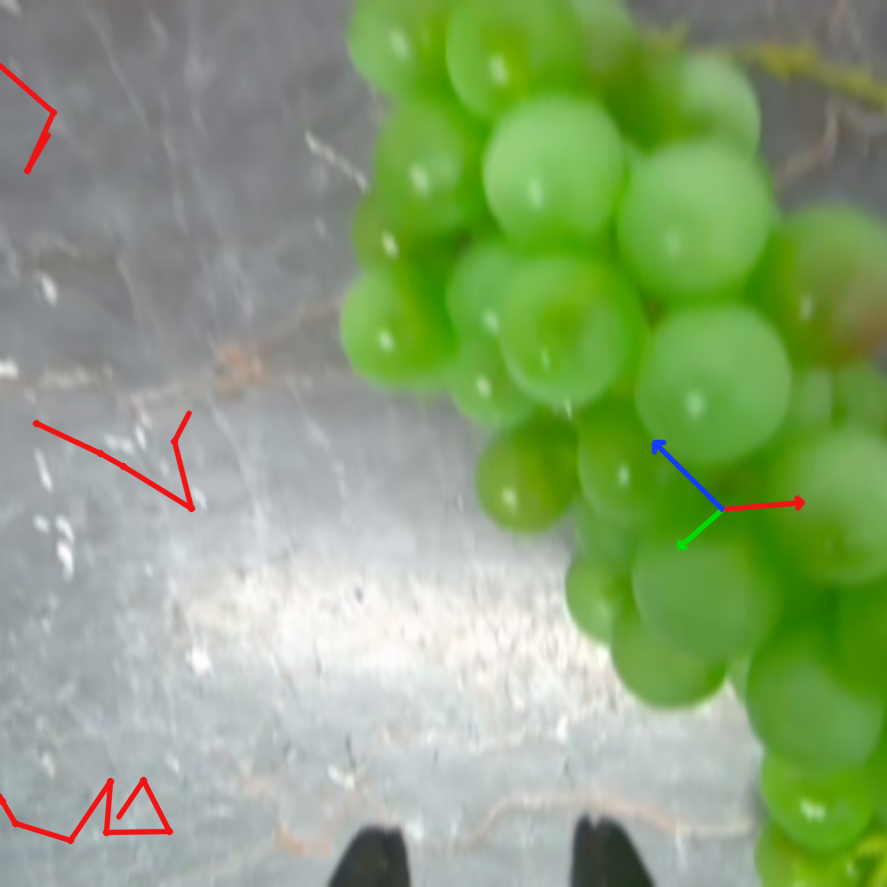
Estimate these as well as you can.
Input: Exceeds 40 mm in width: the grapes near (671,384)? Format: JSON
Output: {"result": false}
